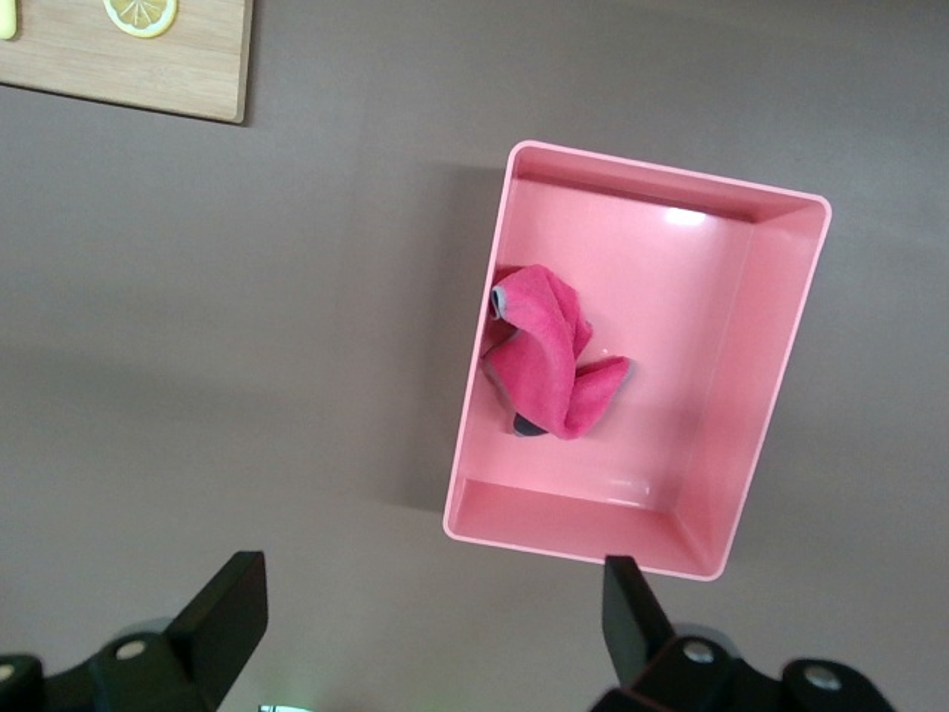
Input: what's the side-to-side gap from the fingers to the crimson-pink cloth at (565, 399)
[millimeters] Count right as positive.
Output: 90
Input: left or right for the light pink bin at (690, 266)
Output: right
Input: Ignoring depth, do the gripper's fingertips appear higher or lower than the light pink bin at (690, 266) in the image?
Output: lower
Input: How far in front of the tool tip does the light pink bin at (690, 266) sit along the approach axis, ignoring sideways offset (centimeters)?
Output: 37.0
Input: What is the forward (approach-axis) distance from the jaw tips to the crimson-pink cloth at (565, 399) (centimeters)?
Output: 33.7
